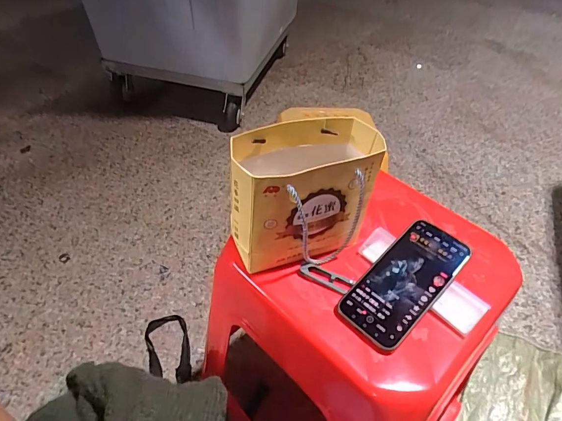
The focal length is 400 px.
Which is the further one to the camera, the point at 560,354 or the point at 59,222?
the point at 59,222

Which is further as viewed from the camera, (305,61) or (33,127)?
(305,61)

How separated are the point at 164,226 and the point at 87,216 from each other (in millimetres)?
221

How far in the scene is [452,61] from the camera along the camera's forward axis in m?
1.887

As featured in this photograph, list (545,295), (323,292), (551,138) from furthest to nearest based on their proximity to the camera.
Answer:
(551,138), (545,295), (323,292)

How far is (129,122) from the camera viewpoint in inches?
56.49

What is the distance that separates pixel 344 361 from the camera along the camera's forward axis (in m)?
0.408

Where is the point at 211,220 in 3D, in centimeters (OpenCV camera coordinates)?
(-20.4, 2.8, 115.8)

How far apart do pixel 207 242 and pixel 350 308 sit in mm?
727

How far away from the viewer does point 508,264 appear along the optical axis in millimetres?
504

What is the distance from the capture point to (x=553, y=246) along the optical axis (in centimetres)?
115.6

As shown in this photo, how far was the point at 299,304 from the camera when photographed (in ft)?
1.466

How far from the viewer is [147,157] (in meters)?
1.321

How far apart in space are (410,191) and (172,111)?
1141 millimetres

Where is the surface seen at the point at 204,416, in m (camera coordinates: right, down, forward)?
(-0.082, 0.221, 0.422)

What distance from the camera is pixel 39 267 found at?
0.997 m

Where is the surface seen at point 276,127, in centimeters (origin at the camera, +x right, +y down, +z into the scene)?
(-0.5, -8.9, 42.8)

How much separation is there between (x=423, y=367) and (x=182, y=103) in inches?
50.75

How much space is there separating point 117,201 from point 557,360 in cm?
120.2

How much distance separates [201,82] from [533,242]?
1159 millimetres

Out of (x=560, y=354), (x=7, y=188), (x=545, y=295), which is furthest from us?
(x=7, y=188)

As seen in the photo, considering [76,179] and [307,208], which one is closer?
[307,208]

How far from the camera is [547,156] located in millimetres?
1443
